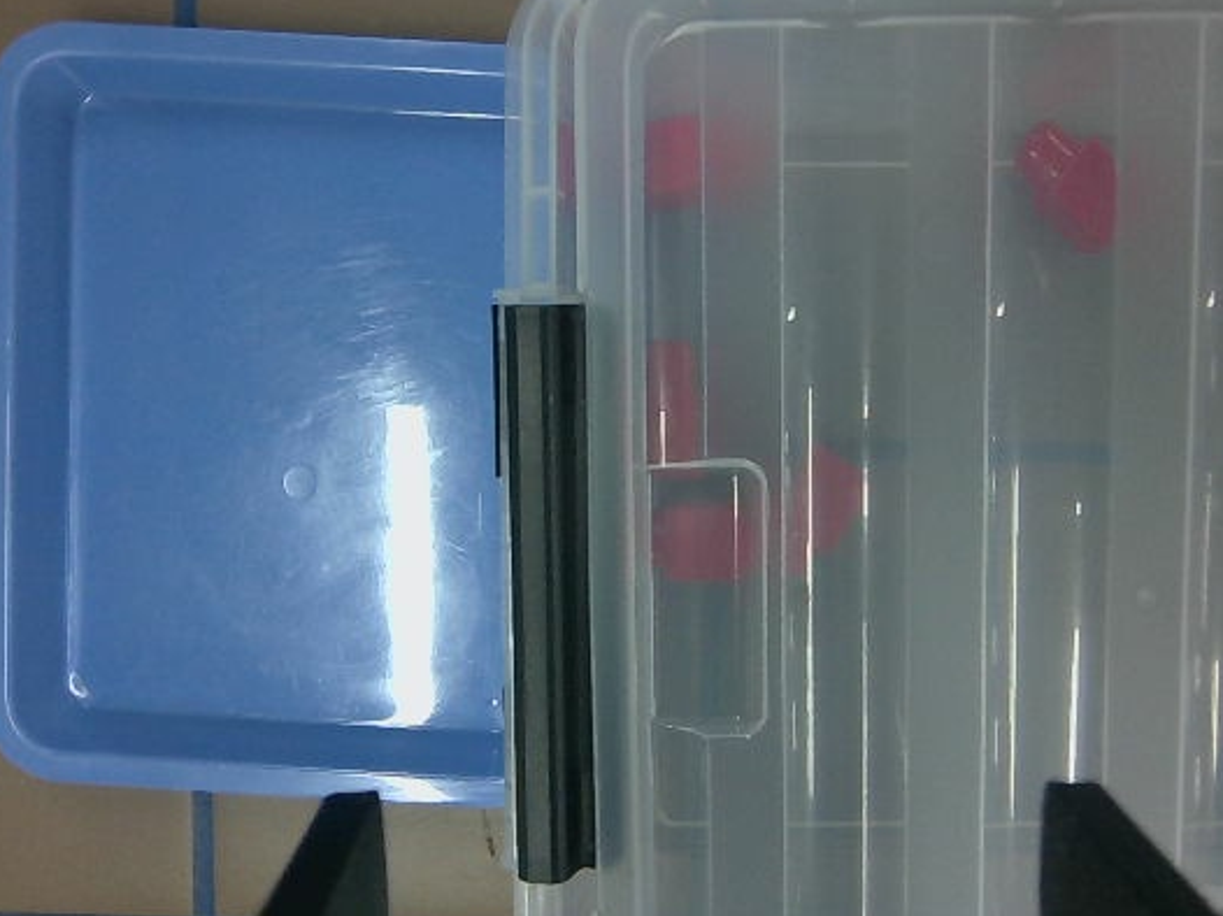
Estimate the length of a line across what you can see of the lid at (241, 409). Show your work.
True size ≈ 32.3 cm
Edges: (241, 33), (241, 789)
Apparent size = 789 − 33 = 756 px
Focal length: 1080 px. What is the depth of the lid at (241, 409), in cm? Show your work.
Depth = focal length × true size ÷ apparent size = 1080 × 32.3 ÷ 756 = 46.1 cm
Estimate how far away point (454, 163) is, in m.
0.473
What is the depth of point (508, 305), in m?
0.305
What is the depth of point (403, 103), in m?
0.464
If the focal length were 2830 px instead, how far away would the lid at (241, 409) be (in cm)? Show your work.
Depth = focal length × true size ÷ apparent size = 2830 × 32.3 ÷ 756 = 120.9 cm
